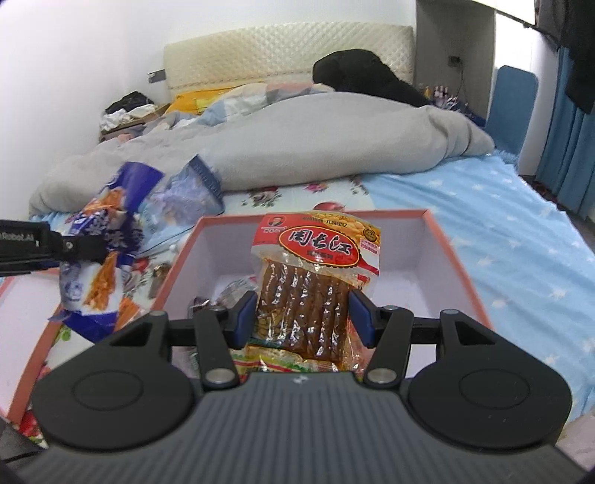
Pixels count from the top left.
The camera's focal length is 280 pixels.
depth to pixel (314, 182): 680 mm
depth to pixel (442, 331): 76 mm
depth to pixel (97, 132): 1501 mm
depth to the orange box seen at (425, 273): 373 mm
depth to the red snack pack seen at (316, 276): 145 mm
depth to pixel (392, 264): 423 mm
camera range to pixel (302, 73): 1688 mm
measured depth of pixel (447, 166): 732 mm
